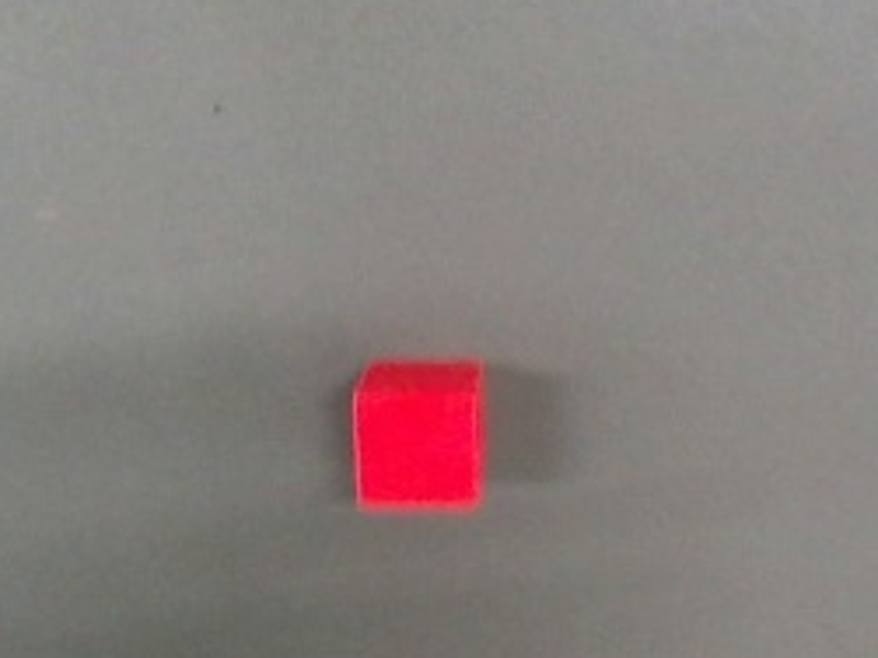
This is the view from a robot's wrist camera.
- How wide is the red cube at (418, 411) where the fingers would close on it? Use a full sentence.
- The red cube at (418, 411) is approximately 0.037 m in width.
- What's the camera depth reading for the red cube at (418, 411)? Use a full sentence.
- The camera is separated from the red cube at (418, 411) by 0.392 m.
